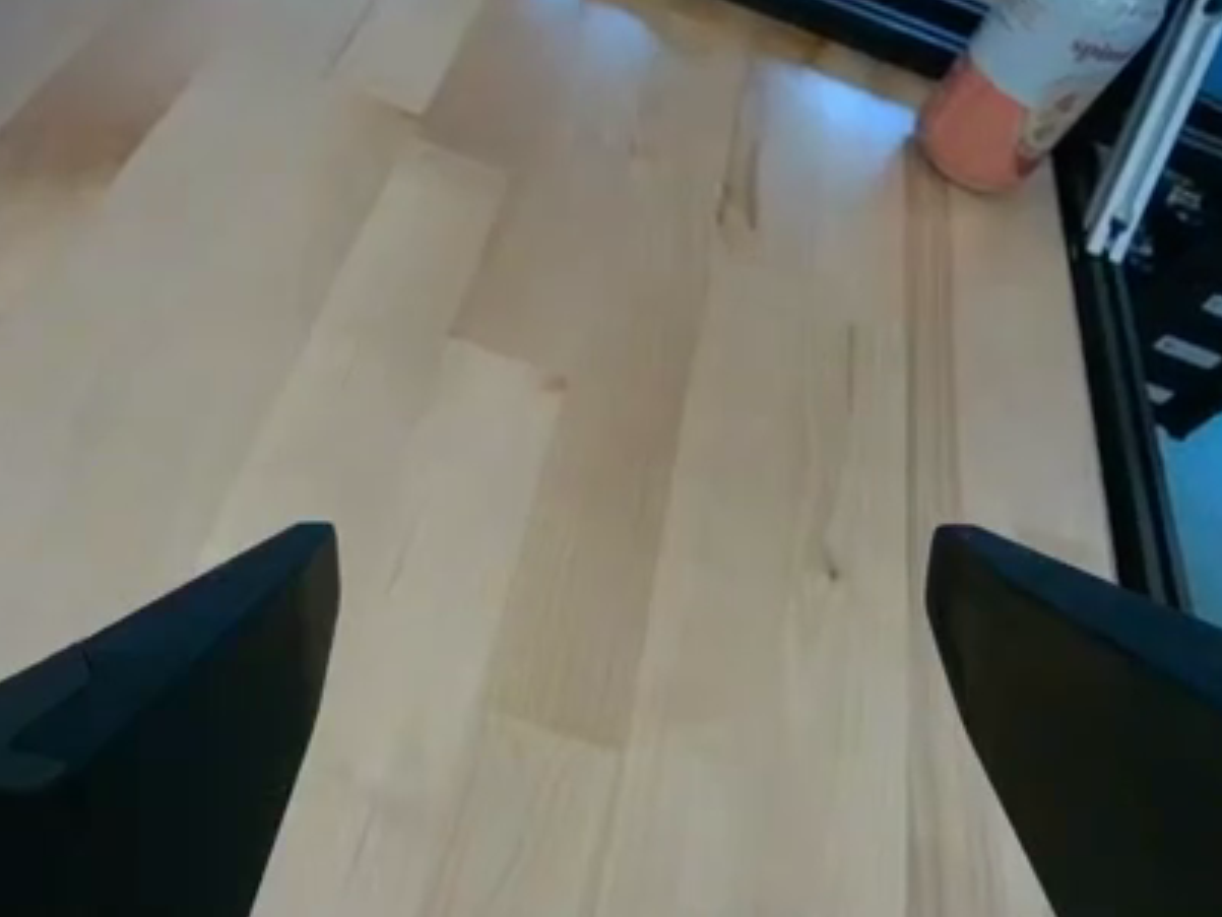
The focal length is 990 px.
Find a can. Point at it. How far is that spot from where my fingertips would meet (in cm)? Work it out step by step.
Where the fingertips would meet: pixel (630, 563), depth ≈ 11.0 cm
Can: pixel (1074, 16), depth ≈ 43.6 cm
Ahead = object depth − fingertip depth = 43.6 − 11.0 = 32.6 cm
Right of the fingertips ≈ 22.8 cm
Down from the fingertips ≈ -18.6 cm
Distance = √(ahead² + right² + down²) = √(32.6² + 22.8² + (-18.6)²) = 43.9 cm
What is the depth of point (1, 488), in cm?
29.5
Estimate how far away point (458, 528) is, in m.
0.33
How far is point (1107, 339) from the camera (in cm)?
47.2
